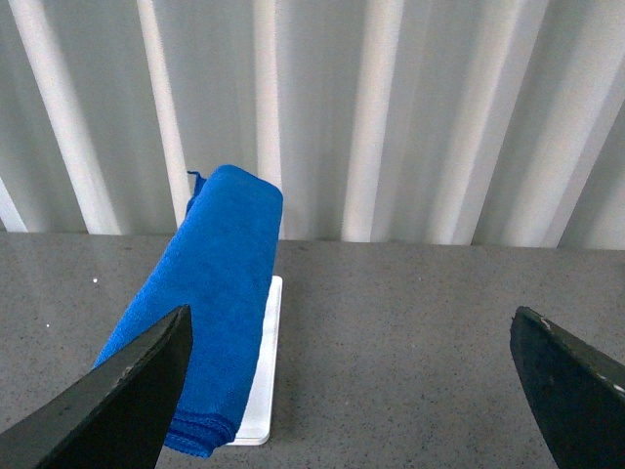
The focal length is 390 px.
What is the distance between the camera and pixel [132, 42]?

53.0 centimeters, roughly.

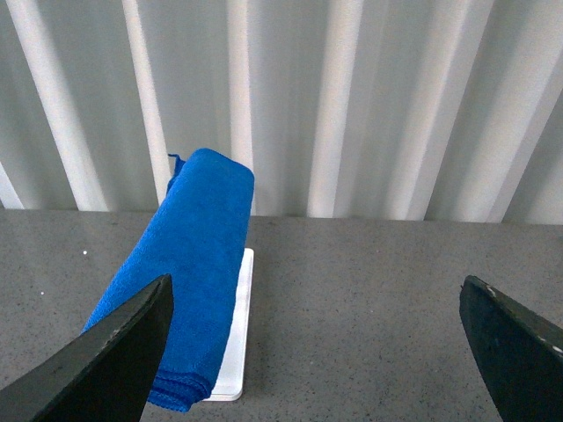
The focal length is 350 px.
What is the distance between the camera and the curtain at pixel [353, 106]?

56.3 centimeters, roughly.

